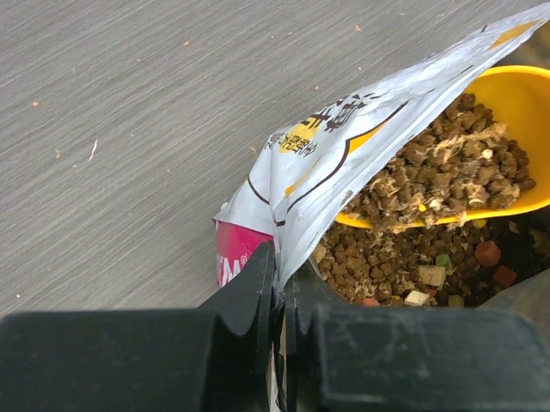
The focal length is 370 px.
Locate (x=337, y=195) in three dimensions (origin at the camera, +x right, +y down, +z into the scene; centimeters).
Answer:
(1.9, -0.3, 11.3)

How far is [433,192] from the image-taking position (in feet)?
0.497

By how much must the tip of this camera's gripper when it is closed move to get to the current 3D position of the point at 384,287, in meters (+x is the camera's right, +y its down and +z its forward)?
(0.073, 0.036, 0.099)

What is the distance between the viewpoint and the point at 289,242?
0.372 ft

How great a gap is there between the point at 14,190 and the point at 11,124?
72 millimetres

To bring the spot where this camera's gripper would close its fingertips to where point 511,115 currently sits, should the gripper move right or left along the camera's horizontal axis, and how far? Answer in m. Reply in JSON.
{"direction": "right", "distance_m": 0.096}

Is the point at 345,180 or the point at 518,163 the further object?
the point at 518,163

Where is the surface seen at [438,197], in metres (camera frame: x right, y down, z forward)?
(0.068, -0.003, 0.151)

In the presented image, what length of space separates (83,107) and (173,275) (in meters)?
0.205

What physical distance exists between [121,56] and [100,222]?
0.612 feet

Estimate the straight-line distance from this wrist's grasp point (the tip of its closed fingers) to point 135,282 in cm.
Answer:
26.8

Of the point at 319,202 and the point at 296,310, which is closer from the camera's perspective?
the point at 296,310

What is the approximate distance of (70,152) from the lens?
39.0 cm

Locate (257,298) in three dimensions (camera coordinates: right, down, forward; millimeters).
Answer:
(-4, 22, 89)

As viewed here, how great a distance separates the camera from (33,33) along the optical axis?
0.411 meters

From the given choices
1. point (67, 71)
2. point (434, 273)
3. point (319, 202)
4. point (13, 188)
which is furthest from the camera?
point (67, 71)

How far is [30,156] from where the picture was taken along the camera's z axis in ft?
1.269

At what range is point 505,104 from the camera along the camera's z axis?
14.5 cm

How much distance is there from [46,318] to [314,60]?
1.442ft

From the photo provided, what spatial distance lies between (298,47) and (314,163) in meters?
0.345

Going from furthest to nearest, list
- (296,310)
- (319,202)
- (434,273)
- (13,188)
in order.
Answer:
(13,188)
(434,273)
(319,202)
(296,310)

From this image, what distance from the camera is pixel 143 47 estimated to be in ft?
1.370

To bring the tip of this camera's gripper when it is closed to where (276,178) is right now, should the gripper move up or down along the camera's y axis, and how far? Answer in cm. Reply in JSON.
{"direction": "up", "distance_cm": 2.9}

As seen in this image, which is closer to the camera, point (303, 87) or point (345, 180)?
point (345, 180)

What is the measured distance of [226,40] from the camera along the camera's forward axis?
0.426m

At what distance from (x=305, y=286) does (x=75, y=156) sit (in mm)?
371

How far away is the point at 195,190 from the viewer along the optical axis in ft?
1.288
